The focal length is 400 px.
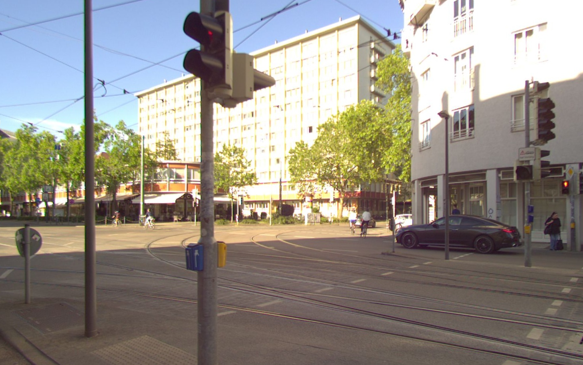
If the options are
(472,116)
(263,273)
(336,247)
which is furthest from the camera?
(336,247)

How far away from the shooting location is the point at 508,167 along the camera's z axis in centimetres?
1750

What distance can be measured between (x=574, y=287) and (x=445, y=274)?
291cm

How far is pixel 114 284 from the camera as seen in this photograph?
10396 mm

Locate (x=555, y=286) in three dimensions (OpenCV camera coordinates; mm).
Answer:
(5552, 2122, 8161)

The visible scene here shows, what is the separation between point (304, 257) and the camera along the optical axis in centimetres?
1575

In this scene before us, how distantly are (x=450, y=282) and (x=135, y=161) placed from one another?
48565 millimetres

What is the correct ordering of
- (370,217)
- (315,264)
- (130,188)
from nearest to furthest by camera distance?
(315,264) < (370,217) < (130,188)

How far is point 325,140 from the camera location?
5625 centimetres

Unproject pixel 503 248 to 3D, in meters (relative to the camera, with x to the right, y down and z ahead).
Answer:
(7.63, 2.32, 14.10)

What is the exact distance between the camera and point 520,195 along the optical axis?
1976 centimetres

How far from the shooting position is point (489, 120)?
1826cm

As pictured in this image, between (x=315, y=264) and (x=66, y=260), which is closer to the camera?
(x=315, y=264)

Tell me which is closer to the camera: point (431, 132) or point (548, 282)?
point (548, 282)

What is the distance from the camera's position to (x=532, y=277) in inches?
366

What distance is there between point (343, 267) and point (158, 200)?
46.0 meters

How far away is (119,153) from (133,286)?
45.7m

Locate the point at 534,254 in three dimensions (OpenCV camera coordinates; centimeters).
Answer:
(980, 282, 1574)

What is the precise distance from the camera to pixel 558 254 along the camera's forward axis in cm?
1552

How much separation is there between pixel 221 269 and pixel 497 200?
1285cm

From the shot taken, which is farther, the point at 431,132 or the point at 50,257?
the point at 431,132

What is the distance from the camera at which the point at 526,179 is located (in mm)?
19673

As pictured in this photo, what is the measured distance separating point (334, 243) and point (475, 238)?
1069cm
